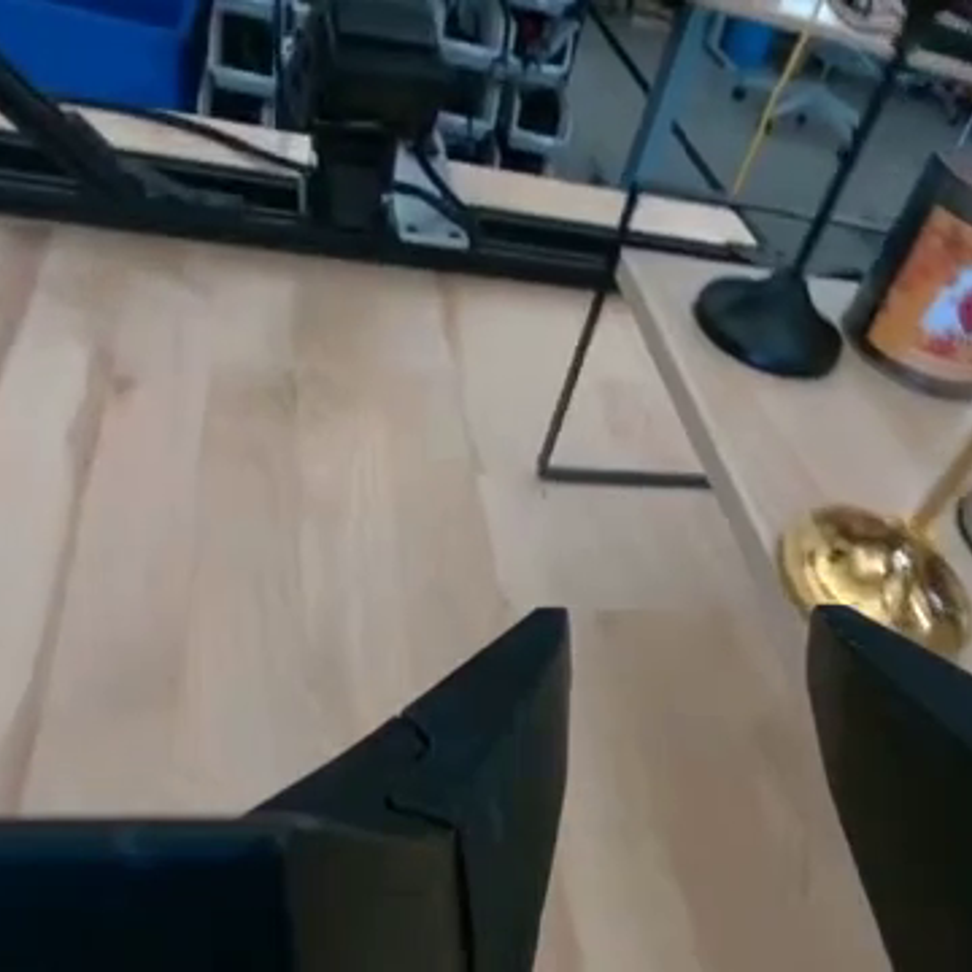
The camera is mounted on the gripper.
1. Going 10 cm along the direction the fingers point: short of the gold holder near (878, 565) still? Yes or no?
Yes.
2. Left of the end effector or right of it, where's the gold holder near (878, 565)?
Right.
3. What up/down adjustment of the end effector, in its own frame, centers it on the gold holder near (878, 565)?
6.2 cm down.
